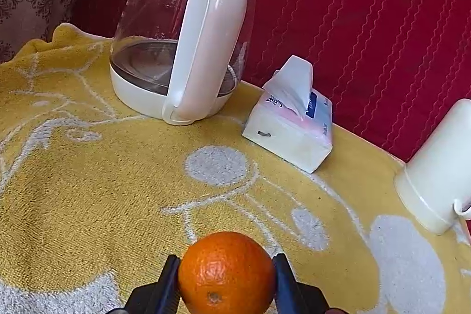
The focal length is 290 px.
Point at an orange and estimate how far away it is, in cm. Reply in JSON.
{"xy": [225, 273], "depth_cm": 9.9}
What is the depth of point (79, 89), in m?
0.273
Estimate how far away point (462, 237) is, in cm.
36.4
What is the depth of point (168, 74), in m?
0.249
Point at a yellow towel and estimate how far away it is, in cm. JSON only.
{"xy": [31, 199], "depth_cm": 16.3}
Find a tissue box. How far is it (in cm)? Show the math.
Position in the image: (300, 138)
Edges: (258, 101), (332, 143)
Span in pixels = √((332 - 258)² + (143 - 101)²) = 85 px
Real span ≈ 8.9 cm
Depth = focal length · real span / span in pixels = 290 · 8.9 / 85 = 30.4 cm
